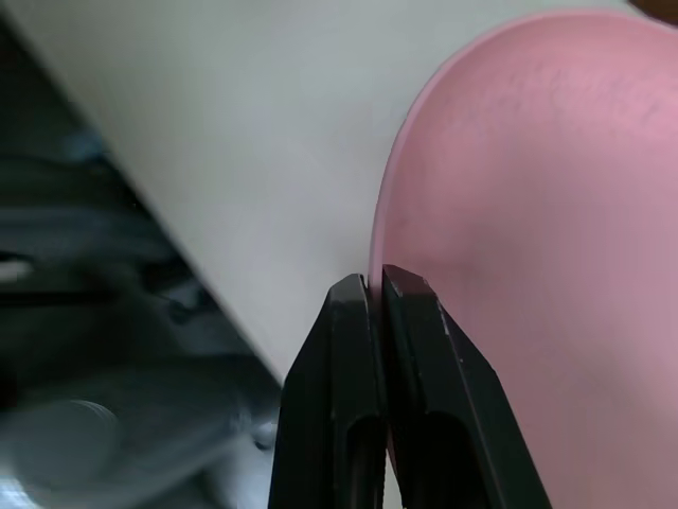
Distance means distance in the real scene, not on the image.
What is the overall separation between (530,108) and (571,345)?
3.04 inches

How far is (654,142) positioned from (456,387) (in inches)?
5.88

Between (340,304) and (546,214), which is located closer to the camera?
(340,304)

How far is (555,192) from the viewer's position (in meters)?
0.14

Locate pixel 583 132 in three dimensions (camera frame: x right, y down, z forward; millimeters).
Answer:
(87, -44, 146)

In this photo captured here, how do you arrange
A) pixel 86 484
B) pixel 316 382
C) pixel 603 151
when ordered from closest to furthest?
pixel 316 382
pixel 603 151
pixel 86 484

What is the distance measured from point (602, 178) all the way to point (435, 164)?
0.07 meters

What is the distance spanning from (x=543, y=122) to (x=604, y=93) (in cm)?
2.7

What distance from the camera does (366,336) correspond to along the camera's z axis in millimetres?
69

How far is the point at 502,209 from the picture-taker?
13.0cm

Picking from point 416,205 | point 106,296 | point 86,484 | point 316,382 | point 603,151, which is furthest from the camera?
point 106,296

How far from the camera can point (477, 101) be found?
12.7 cm

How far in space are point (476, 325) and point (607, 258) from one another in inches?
2.31

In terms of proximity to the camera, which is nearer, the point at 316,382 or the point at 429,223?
the point at 316,382

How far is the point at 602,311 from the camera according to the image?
13.0cm

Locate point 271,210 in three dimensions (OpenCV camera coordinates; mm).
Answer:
(-27, -19, 179)

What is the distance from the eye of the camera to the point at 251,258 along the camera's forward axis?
0.17m

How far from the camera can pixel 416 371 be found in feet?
0.21

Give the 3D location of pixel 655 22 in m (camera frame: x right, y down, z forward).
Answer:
(0.105, -0.077, 0.137)

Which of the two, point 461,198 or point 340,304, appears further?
point 461,198

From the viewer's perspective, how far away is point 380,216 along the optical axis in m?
0.09

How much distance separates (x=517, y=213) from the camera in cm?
13.2

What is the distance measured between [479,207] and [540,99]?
1.89 inches
